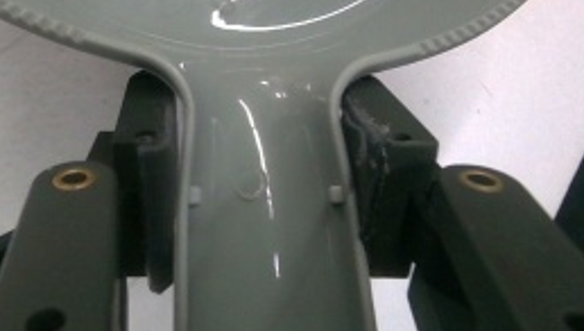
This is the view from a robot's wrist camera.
1. For this image, is the camera closer to the surface at (315, 236) or not, when compared with the surface at (481, 5)?
Yes
2. please estimate depth for the surface at (32, 232)
(Unit: centimeters) No need to be exact.
Maybe 6 centimeters.
3. What depth does the camera see the surface at (460, 266) at (centimeters)? No need to be exact.
The depth is 7 centimeters.
4. How much is the distance from the surface at (73, 89) to the surface at (216, 139) (centimeters)? No need to be exact.
Somewhere around 10 centimeters.
5. Do you think the surface at (48, 211) or the surface at (216, 139) is closer to the camera?
The surface at (48, 211) is the nearer one.
6. If I'm looking through this camera, how far away is the surface at (73, 89) (centimeters)? No need to be exact.
The surface at (73, 89) sits about 17 centimeters away.
7. Measure how far the surface at (48, 211) and the surface at (460, 266) are from each other. (Unit: centimeters) No need to be exact.
Around 6 centimeters, point to point.
